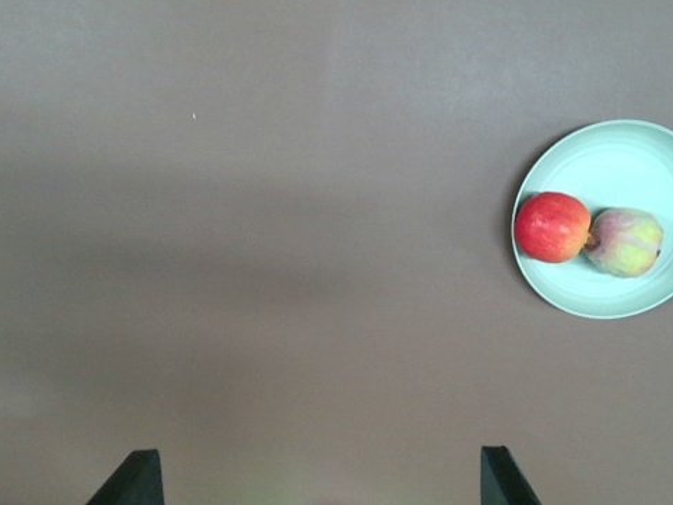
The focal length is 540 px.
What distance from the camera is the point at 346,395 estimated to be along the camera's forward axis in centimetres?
70.0

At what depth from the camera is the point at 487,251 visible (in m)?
0.637

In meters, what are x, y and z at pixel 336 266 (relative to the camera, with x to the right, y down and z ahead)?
(0.000, 0.017, 0.661)

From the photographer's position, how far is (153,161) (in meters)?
0.655

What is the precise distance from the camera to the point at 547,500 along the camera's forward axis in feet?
2.312

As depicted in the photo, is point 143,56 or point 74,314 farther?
point 74,314

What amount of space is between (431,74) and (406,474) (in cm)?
51.0

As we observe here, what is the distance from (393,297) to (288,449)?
0.259m

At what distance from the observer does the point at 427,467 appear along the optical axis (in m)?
0.712

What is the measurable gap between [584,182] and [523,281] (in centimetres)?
13.3

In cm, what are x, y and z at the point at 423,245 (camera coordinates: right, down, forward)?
(10.4, -0.8, 64.4)

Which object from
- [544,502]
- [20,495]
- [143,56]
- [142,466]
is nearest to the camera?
[142,466]

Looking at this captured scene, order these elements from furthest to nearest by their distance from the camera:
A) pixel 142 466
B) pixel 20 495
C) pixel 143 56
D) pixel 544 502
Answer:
pixel 20 495 → pixel 544 502 → pixel 143 56 → pixel 142 466

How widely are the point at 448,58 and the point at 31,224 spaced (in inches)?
21.48

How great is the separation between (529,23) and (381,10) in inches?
6.30

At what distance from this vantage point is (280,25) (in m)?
0.604

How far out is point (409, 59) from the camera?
0.597 metres

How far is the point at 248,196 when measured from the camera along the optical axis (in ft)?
2.142

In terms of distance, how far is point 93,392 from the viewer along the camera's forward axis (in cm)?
73.9

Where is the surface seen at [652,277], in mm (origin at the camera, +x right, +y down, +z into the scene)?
(373, 30, 620)

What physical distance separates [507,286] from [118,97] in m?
0.511

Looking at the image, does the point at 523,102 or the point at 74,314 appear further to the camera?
the point at 74,314

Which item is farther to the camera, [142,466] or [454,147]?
[454,147]
